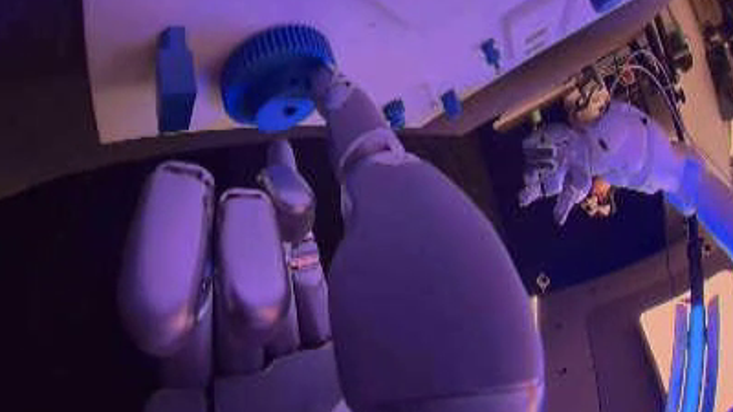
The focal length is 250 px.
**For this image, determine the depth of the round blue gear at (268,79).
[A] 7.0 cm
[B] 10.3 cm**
B

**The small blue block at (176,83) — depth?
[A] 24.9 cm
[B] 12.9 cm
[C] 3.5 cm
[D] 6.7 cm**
D

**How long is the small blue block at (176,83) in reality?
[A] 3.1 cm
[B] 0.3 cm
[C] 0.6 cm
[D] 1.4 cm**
A

